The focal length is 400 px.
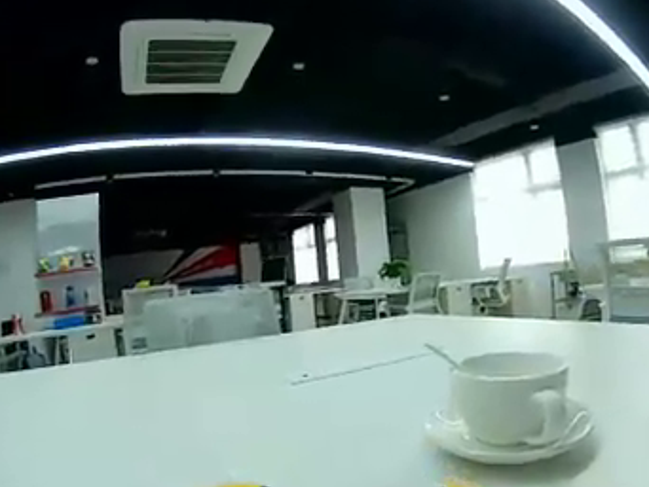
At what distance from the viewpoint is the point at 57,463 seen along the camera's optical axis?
0.969ft

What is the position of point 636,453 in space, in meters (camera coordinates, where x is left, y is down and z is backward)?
(-0.243, 0.151, -0.207)

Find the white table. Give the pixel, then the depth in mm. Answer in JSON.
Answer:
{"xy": [84, 463], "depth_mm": 301}

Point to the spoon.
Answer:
[441, 359]

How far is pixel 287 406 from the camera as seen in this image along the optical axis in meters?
0.47

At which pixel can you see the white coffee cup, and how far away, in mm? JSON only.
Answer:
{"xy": [509, 396], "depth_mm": 246}

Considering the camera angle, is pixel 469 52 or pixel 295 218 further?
pixel 295 218

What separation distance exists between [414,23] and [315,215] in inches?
158.98

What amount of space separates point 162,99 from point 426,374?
3291 millimetres

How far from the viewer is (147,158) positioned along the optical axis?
4.41 m

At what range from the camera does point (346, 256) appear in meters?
6.12

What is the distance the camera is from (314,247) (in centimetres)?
609.8

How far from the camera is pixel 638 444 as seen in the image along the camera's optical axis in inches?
8.65

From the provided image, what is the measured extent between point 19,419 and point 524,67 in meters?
3.84

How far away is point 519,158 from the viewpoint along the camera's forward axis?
520.3cm

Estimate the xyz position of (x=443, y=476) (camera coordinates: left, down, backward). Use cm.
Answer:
(-8.7, 16.9, -24.8)

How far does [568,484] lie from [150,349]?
46.42 inches

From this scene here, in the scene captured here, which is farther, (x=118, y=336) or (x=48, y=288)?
(x=48, y=288)

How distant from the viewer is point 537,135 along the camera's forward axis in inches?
181.34

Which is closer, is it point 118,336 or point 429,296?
point 118,336
